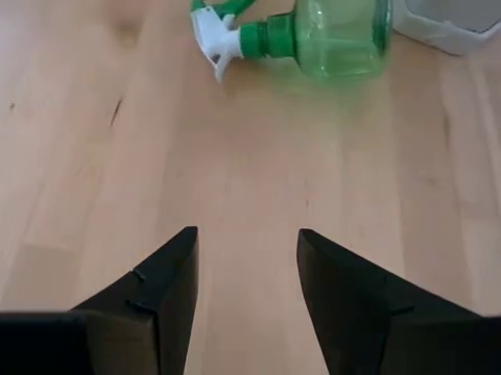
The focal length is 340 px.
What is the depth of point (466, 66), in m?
0.320
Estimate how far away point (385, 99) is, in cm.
30.2
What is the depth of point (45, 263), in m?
0.238
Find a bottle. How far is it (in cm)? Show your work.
Location: (331, 34)
Opposite edges: (197, 40), (388, 40)
Size in the image = 388 − 197 = 191 px
Actual size ≈ 15.8 cm
Depth = focal length × actual size ÷ size in the image = 340 × 15.8 ÷ 191 = 28.1 cm
